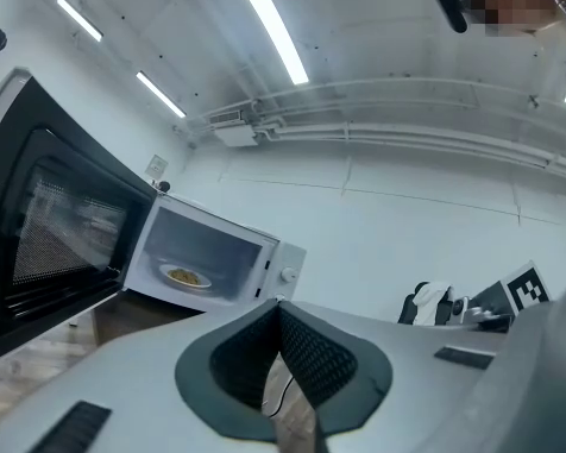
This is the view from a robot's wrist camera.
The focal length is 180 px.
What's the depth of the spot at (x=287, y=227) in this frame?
About 8.5 ft
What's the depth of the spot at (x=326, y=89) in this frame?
About 7.3 ft
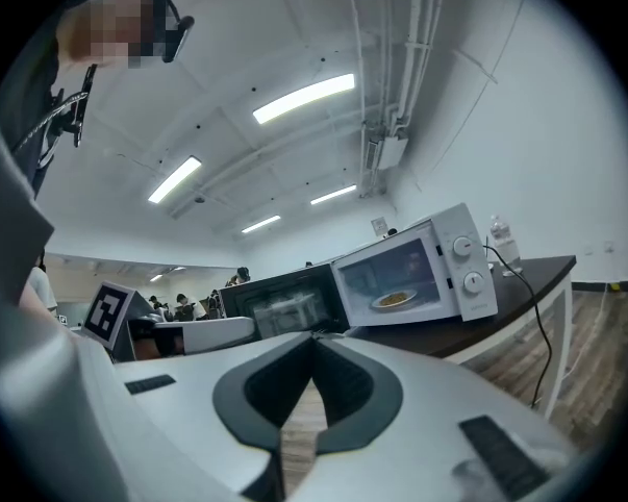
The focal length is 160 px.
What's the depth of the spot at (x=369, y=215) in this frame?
About 15.3 ft
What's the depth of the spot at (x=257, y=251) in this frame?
About 16.8 ft
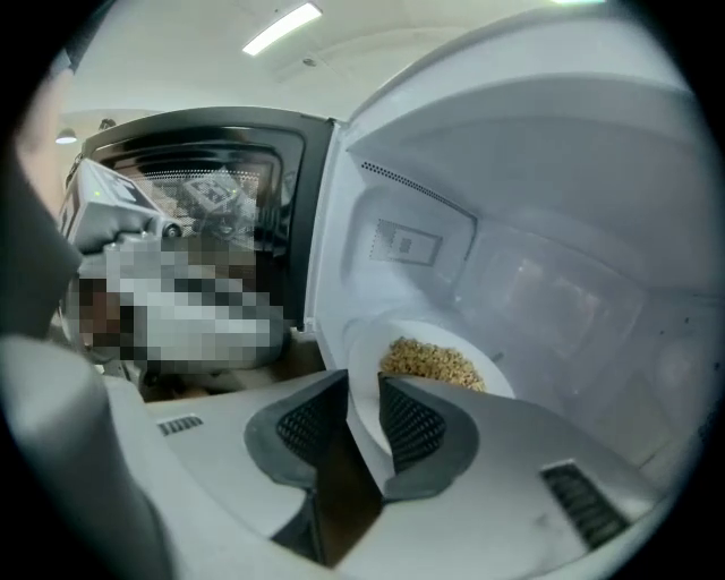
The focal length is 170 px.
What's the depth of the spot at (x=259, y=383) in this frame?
About 0.5 ft
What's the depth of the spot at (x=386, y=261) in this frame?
About 0.8 ft
